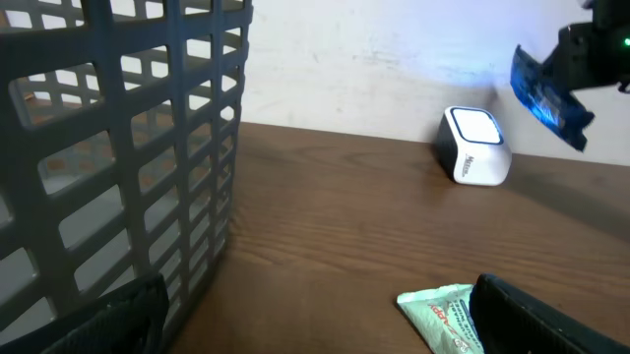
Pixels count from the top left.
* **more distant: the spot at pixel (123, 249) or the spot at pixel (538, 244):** The spot at pixel (538, 244)
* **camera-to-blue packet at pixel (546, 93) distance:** 0.38 m
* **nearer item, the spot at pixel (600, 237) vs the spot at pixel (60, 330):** The spot at pixel (60, 330)
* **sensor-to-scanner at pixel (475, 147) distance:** 0.47 m
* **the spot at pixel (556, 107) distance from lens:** 0.37 m
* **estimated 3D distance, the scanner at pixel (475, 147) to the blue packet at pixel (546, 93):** 0.12 m
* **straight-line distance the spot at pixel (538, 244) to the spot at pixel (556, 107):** 0.17 m
